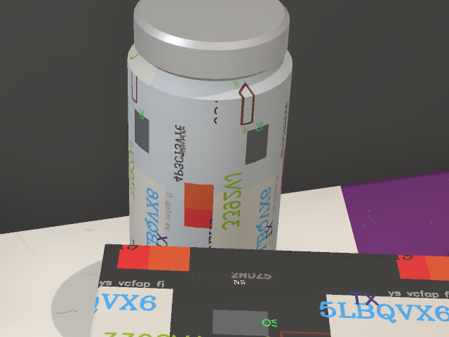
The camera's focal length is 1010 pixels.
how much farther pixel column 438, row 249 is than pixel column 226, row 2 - 10.4 cm
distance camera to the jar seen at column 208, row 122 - 35.4 cm
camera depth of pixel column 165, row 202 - 37.9 cm
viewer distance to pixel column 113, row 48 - 43.0 cm
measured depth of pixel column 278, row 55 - 35.7 cm
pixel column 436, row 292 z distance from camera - 32.9 cm
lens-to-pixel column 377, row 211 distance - 49.6 cm
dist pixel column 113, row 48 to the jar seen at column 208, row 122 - 9.3 cm
